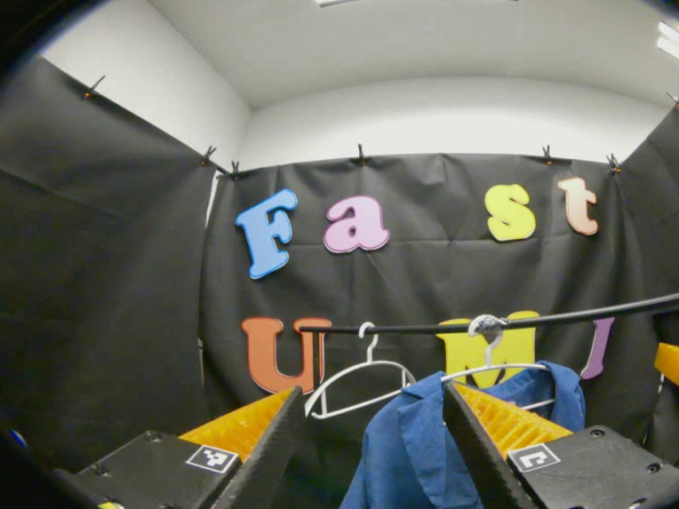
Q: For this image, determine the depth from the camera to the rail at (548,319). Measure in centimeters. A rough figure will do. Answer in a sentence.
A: I'd say 28cm.
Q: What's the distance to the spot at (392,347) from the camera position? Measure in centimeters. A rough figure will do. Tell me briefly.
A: Around 74cm.
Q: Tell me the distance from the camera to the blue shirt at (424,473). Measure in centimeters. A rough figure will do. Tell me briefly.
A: 24cm, roughly.
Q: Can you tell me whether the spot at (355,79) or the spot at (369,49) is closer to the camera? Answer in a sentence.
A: The spot at (369,49) is closest.
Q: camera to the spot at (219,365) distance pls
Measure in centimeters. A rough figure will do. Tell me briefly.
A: Maybe 79cm.
